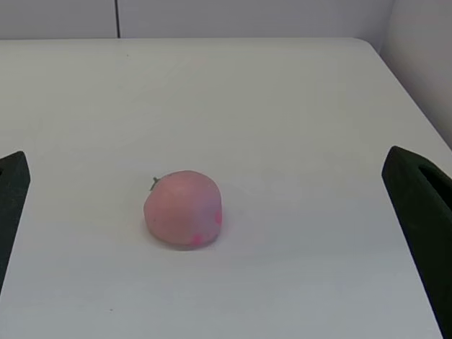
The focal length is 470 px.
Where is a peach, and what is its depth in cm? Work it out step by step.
Pixel: (183, 208)
Edge pixels: (143, 215), (222, 205)
Span in pixels = sqrt((222 - 143)^2 + (215 - 205)^2) = 80 px
Physical span ≈ 6.0 cm
Depth = focal length * physical span / span in pixels = 470 * 6.0 / 80 = 35.2 cm
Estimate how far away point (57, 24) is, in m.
0.69
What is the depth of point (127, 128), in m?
0.50
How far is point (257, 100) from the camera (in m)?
0.54
